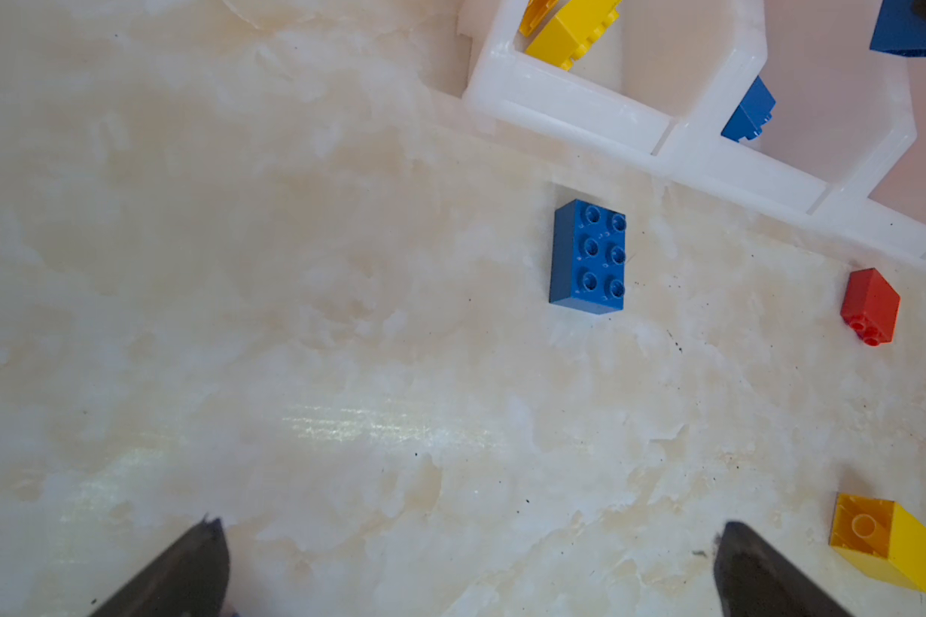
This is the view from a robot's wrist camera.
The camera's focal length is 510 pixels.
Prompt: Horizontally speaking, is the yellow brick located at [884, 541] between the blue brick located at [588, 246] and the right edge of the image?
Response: Yes

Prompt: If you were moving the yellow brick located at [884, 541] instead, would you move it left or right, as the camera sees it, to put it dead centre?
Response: Left

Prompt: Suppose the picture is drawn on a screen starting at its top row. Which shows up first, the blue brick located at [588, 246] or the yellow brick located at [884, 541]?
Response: The blue brick

